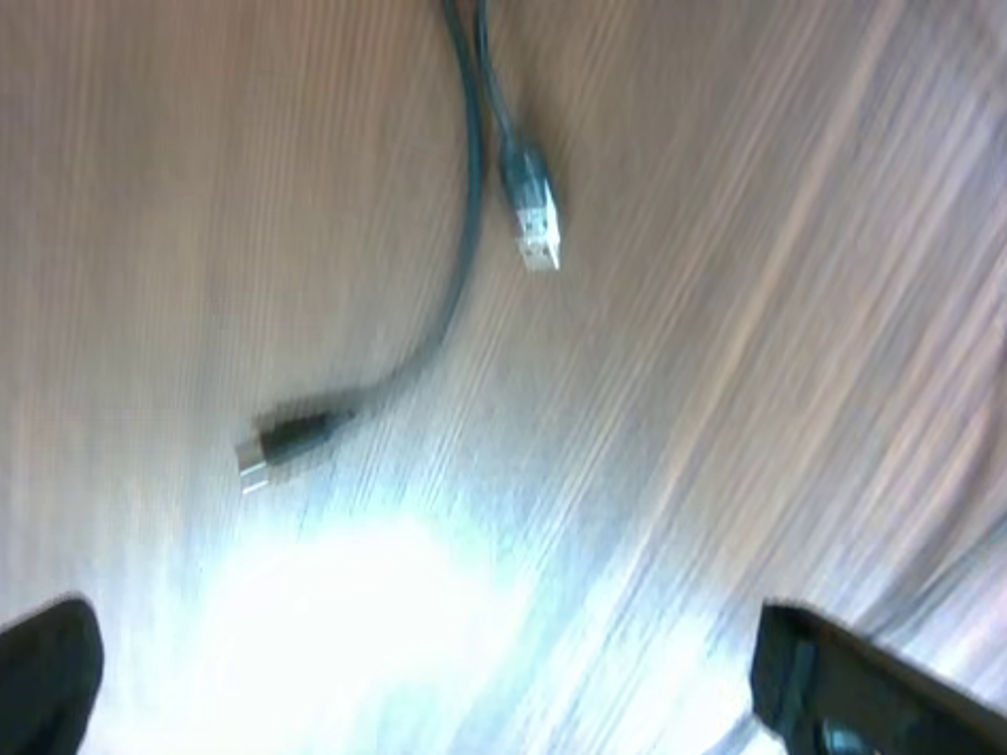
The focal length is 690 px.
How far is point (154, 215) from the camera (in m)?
0.245
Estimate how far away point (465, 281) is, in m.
0.226
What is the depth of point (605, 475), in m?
0.239
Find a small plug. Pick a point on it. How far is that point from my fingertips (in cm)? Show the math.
Where the fingertips would meet: at (436, 633), depth ≈ 9.5 cm
Small plug: at (526, 181), depth ≈ 20.6 cm
Ahead = object depth - fingertip depth = 20.6 - 9.5 = 11.1 cm
Right of the fingertips ≈ 2.7 cm
Down from the fingertips ≈ -9.4 cm
Distance = √(ahead² + right² + down²) = √(11.1² + 2.7² + (-9.4)²) = 14.8 cm
